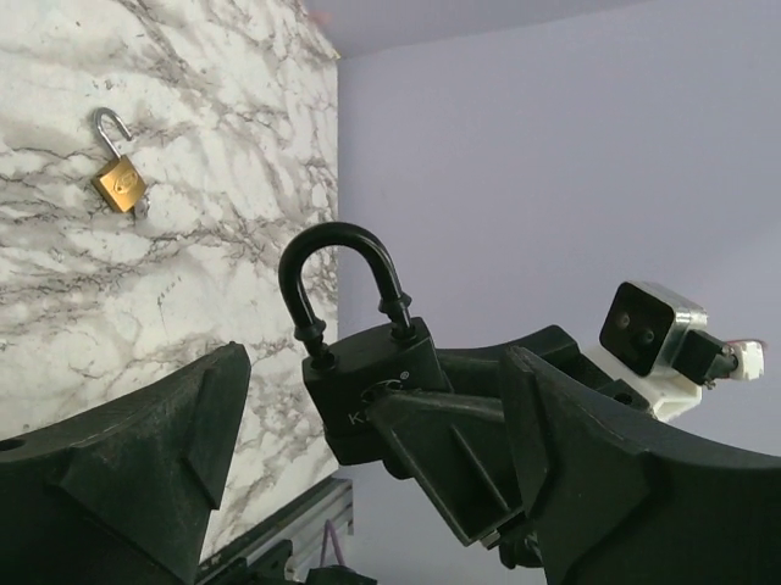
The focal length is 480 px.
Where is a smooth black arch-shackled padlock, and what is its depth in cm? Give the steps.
Pixel: (394, 354)
Endpoints: (308, 357), (410, 318)
Size in the image = √((410 - 308)² + (357 - 318)²) = 109 px
True size ≈ 4.2 cm
Distance = focal length × true size / size in the image = 480 × 4.2 / 109 = 18.5 cm
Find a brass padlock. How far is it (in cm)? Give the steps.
Pixel: (117, 182)
Endpoints: (97, 110), (126, 211)
Size in the image = √((126 - 97)² + (211 - 110)²) = 105 px
True size ≈ 7.7 cm
Distance = focal length × true size / size in the image = 480 × 7.7 / 105 = 35.2 cm
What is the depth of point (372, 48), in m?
0.833
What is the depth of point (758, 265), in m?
0.648
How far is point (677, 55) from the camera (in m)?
0.700
